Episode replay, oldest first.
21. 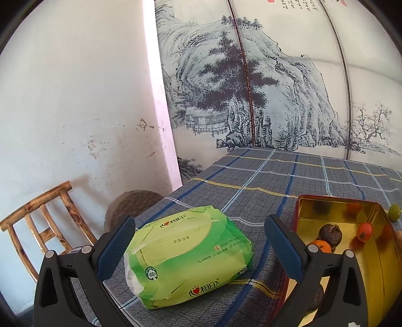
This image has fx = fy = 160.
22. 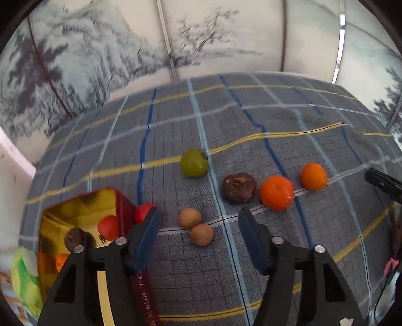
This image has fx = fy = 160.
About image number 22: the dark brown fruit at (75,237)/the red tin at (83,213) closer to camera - the dark brown fruit
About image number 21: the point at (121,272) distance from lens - 6.4 inches
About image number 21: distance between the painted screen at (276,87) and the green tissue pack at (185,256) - 27.8 inches
